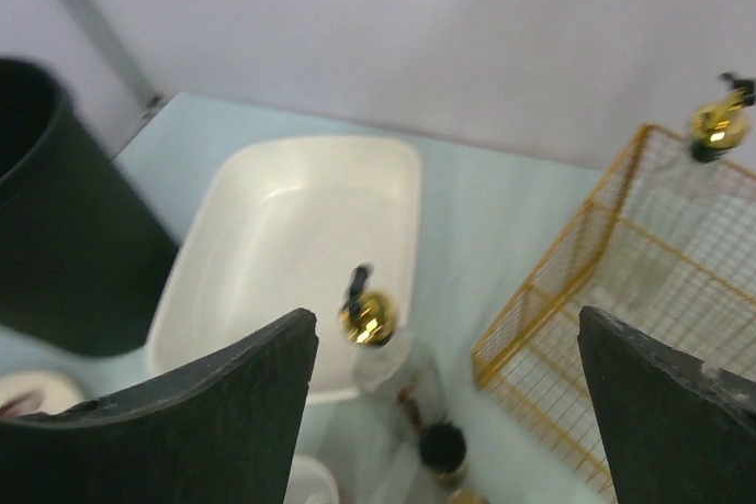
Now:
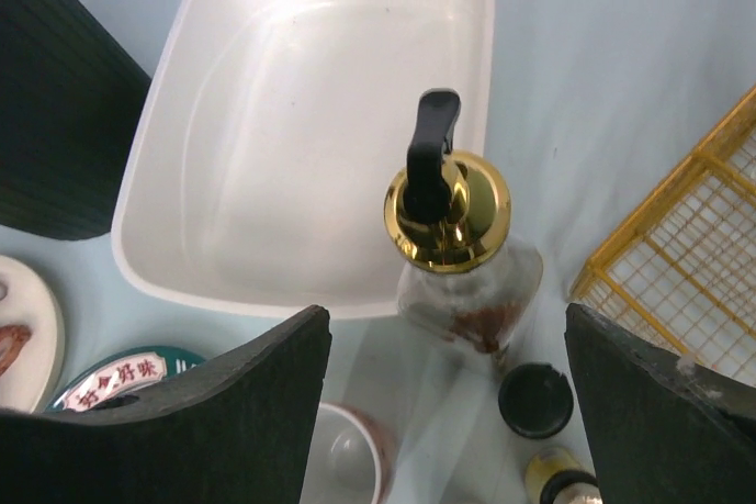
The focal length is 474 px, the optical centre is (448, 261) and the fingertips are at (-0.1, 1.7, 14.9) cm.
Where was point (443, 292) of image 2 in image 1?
[371, 361]
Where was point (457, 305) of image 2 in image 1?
[379, 370]
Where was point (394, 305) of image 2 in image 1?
[353, 390]
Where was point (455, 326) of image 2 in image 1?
[382, 384]
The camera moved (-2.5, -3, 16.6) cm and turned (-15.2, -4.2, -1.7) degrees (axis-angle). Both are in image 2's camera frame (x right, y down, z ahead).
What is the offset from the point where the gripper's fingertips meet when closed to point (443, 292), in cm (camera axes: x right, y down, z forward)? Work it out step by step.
In image 1: (371, 361)
Lens distortion: small
Without the rotation = (371, 361) rotated by (15.2, 4.2, 1.7) degrees = (407, 232)
Parallax in y = 232 − 292 = -60 px
Pixels from centre = 232 − 261 = -29 px
Depth = (focal length × move down − pixels from centre × move ahead) / parallax = (474 × (-3) − (-29) × 16.6) / (-60) = (-1422 − (-481.4)) / (-60) = -940.6 / (-60) = 15.7 cm
Right of the camera = (x − centre x) × depth / focal length = (443 − 448) × 15.7 / 474 = -0.2 cm
Down from the camera = (y − centre y) × depth / focal length = (292 − 261) × 15.7 / 474 = 1.0 cm
From the fingertips = (right, down, depth) − fingertips = (-0.2, 1.0, 15.7) − (-0.1, 1.7, 14.9) = (-0.1, -0.7, 0.8) cm
Is that point where the fingertips would close? maybe
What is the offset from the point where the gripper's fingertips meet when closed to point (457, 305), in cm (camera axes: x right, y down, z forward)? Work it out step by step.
In image 1: (379, 370)
Lens distortion: small
Without the rotation = (379, 370) rotated by (15.2, 4.2, 1.7) degrees = (414, 240)
Parallax in y = 240 − 305 = -65 px
Pixels from centre = 240 − 261 = -21 px
Depth = (focal length × move down − pixels from centre × move ahead) / parallax = (474 × (-3) − (-21) × 16.6) / (-65) = (-1422 − (-348.6)) / (-65) = -1073.4 / (-65) = 16.5 cm
Right of the camera = (x − centre x) × depth / focal length = (457 − 448) × 16.5 / 474 = 0.3 cm
Down from the camera = (y − centre y) × depth / focal length = (305 − 261) × 16.5 / 474 = 1.5 cm
From the fingertips = (right, down, depth) − fingertips = (0.3, 1.5, 16.5) − (-0.1, 1.7, 14.9) = (0.4, -0.2, 1.6) cm
Is that point where the fingertips would close? maybe
